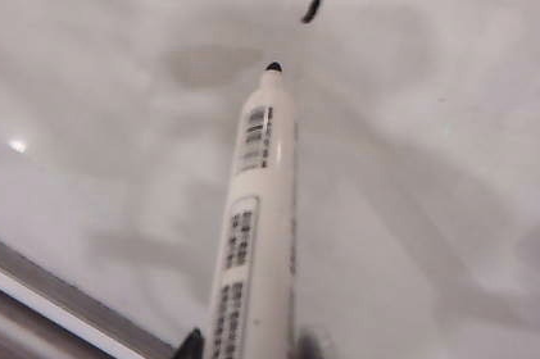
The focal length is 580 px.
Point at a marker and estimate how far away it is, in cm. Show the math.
Pixel: (257, 240)
Opposite edges: (221, 244), (293, 251)
Span in the image = sqrt((293 - 221)**2 + (251 - 244)**2) = 72 px
Actual span ~ 1.4 cm
Depth = focal length * actual span / span in the image = 580 * 1.4 / 72 = 11.3 cm
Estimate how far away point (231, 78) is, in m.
0.188
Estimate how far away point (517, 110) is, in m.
0.164
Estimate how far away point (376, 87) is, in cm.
17.4
